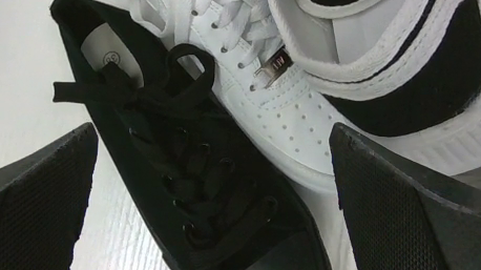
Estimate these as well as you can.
(1) Cutting the photo along a vertical line between the black-and-white sneaker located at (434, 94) and the black shoe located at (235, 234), which half, left or right, would the black-and-white sneaker end up in?
Solution: right
(2) Raising the minimum range of a depth filter until one of the black-and-white sneaker or the black shoe is dropped, which goes first?
Solution: the black-and-white sneaker
(3) With the gripper at the image centre, which of its sides is less likely to bump the black-and-white sneaker, right or left?
Solution: left
